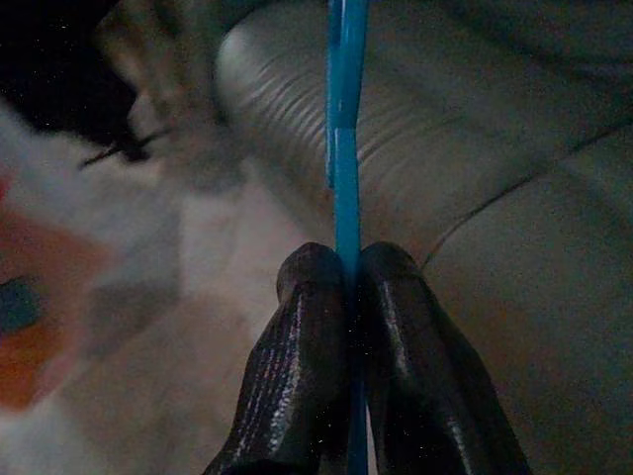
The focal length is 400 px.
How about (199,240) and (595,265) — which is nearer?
(595,265)

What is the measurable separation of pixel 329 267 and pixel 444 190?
388 millimetres

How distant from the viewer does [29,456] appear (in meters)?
0.658

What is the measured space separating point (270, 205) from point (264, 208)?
0.017 metres

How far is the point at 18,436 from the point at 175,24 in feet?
3.041

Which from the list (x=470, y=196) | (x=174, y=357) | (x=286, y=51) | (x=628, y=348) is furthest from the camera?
(x=174, y=357)

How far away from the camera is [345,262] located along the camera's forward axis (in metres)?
0.092

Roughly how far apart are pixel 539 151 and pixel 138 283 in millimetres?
793

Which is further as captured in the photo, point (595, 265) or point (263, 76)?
point (263, 76)

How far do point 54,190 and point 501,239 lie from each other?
2.990ft

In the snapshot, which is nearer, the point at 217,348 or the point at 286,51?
the point at 286,51

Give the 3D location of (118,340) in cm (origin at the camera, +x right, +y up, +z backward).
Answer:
(-39.9, -22.1, -80.6)

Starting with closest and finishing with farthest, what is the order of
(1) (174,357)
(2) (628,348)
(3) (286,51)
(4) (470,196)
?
(2) (628,348) < (4) (470,196) < (3) (286,51) < (1) (174,357)

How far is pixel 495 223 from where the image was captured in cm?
41.4

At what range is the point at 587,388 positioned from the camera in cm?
35.5

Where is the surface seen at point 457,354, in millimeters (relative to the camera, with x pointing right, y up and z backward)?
(22, -19, -61)

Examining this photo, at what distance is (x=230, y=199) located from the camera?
101.0 cm

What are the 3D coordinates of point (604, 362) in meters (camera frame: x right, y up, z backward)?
(0.255, -0.115, -0.348)

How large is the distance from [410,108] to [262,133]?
0.780ft

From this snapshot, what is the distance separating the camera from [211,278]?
34.51 inches

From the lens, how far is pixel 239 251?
916mm

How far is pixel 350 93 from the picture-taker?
3.82 inches

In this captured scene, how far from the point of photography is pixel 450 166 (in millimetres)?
451
